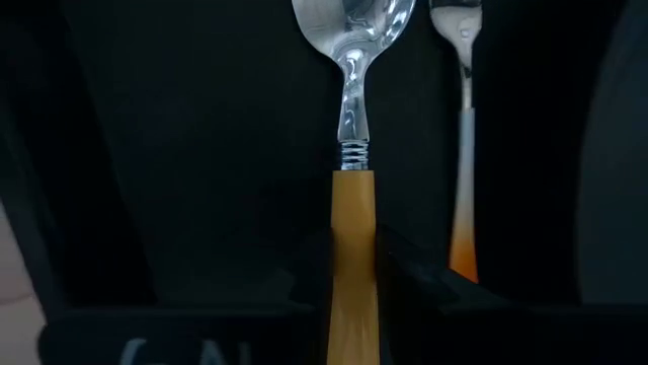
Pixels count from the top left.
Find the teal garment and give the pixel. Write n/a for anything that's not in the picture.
n/a
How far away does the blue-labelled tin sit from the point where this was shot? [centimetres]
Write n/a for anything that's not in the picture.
n/a
Depth to the spot at x=39, y=74, please. [centimetres]
9.1
